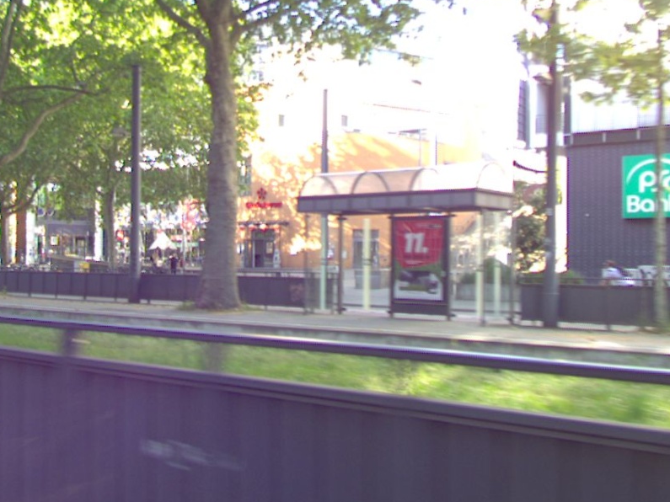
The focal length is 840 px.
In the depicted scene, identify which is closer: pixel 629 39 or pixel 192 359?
pixel 192 359

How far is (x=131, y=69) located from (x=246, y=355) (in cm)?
1741

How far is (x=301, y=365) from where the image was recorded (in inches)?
432

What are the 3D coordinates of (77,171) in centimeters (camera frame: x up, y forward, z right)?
(455, 4781, -1517)

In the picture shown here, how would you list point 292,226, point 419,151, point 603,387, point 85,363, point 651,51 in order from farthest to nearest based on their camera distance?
1. point 419,151
2. point 292,226
3. point 651,51
4. point 85,363
5. point 603,387

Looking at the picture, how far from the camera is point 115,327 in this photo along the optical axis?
16953 millimetres

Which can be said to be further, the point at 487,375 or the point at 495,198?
the point at 495,198

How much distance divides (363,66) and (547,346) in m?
13.8

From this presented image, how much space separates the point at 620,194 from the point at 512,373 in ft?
94.1

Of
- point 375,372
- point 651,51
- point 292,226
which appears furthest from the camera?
point 292,226

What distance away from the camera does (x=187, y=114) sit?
150ft

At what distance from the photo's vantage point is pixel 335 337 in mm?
14065

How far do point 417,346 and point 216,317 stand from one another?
5772 millimetres

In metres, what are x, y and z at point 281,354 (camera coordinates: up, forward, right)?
(-1.54, 12.92, -0.84)

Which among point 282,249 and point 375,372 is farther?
point 282,249

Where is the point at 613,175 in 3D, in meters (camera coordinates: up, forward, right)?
(3.22, 38.53, 11.87)

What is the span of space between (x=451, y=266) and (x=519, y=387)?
8.26 m

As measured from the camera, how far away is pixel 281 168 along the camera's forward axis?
68.1 metres

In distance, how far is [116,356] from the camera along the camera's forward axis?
12054 mm

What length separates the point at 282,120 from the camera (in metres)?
71.1

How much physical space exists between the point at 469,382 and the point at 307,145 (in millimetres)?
58649

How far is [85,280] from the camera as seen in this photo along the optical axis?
82.2 feet

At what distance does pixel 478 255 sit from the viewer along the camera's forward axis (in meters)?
18.0
